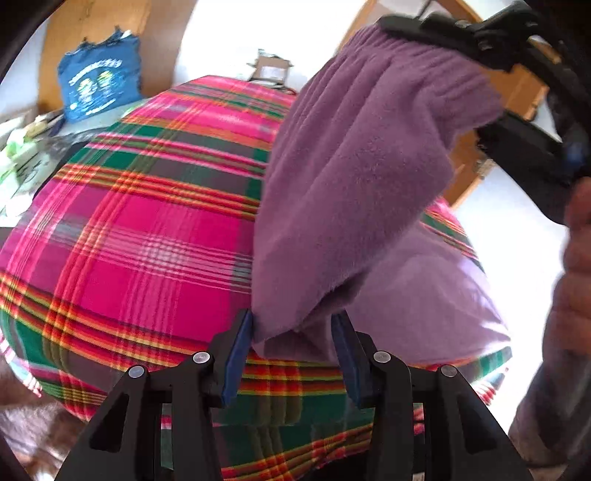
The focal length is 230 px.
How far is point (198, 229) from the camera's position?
0.574ft

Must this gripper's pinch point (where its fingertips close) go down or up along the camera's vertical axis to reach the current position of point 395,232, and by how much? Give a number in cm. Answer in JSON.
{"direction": "up", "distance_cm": 4.3}

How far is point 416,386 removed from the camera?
0.064 meters

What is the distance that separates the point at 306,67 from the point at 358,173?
1.523 metres

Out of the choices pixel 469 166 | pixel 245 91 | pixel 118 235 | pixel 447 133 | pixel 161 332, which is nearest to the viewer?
pixel 447 133

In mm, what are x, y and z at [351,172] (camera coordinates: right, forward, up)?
(21, 80, 31)

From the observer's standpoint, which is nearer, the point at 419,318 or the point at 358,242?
the point at 358,242

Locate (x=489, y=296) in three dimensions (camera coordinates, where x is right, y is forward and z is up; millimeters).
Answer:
(374, 316, -81)

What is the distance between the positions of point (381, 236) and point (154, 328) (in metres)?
0.136

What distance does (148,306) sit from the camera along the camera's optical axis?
4.87 inches

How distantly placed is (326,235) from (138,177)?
203mm

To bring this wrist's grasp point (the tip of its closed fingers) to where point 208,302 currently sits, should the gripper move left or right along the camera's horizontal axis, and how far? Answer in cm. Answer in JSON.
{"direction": "left", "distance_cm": 5.8}

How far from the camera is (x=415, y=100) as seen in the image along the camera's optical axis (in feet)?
0.207

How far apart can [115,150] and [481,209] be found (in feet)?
5.242

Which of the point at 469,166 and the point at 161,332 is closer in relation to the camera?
the point at 161,332

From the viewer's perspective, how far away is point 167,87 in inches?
40.21

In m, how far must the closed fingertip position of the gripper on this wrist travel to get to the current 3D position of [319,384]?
0.056

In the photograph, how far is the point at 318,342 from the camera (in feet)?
0.484

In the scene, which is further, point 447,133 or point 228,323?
point 228,323

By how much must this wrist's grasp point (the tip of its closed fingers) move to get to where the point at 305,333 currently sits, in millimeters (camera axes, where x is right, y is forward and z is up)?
(7, 16, -18)

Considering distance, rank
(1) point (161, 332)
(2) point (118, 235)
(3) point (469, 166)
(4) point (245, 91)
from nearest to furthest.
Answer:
(1) point (161, 332)
(2) point (118, 235)
(4) point (245, 91)
(3) point (469, 166)

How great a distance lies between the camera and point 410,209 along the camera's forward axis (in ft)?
0.230

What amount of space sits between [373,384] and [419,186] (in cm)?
7.0

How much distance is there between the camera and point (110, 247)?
0.131 meters

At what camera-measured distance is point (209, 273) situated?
0.515ft

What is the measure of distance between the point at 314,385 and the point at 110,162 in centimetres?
29.1

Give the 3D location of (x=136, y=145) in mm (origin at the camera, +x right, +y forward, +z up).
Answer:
(-193, 204, 133)
